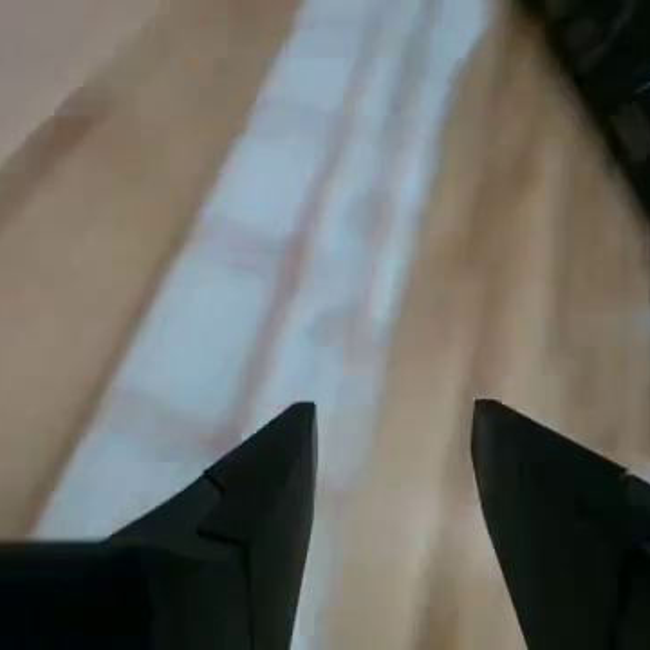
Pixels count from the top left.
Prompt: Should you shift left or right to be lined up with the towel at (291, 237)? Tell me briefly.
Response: Pretty sure it's left.

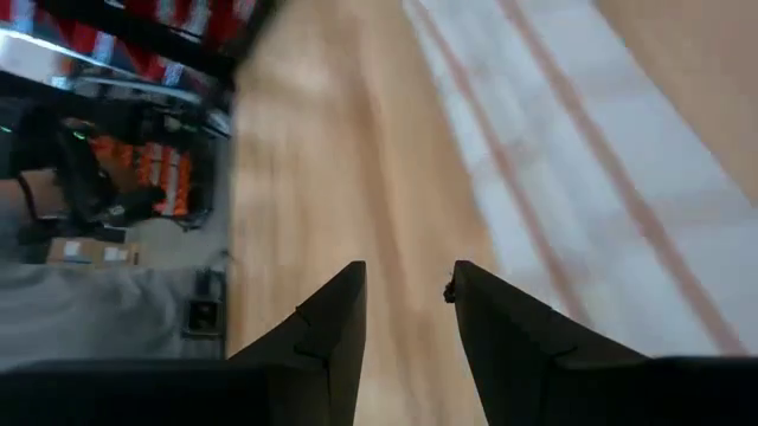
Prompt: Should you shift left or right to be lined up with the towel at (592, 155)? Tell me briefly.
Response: Pretty sure it's right.

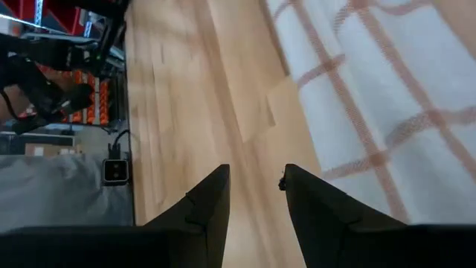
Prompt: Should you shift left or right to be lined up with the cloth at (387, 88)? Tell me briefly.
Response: Pretty sure it's right.

